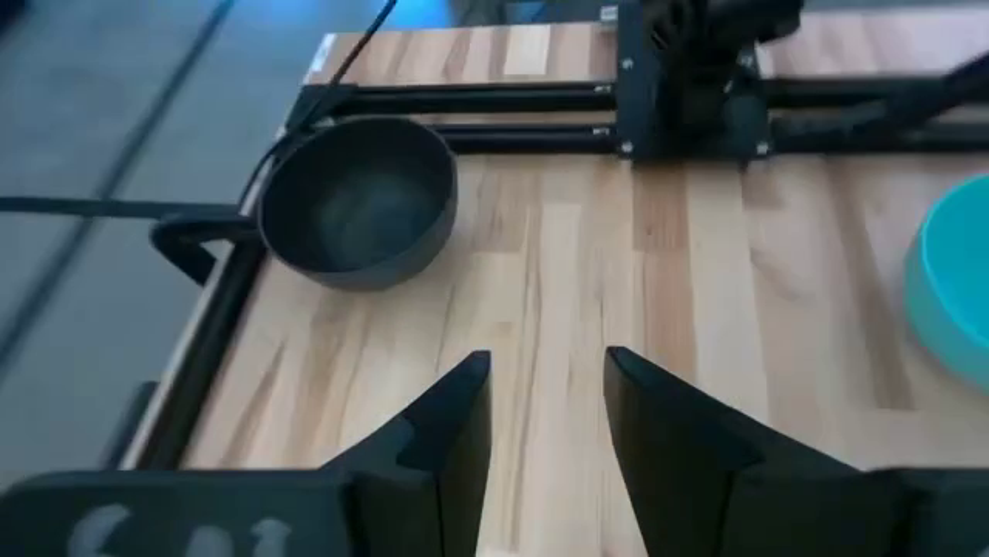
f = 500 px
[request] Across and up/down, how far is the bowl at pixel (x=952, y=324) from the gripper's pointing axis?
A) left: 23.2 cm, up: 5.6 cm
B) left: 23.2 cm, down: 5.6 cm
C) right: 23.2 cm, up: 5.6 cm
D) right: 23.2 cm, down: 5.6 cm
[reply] D
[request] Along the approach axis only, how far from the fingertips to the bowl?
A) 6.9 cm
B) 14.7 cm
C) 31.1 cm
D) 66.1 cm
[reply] B
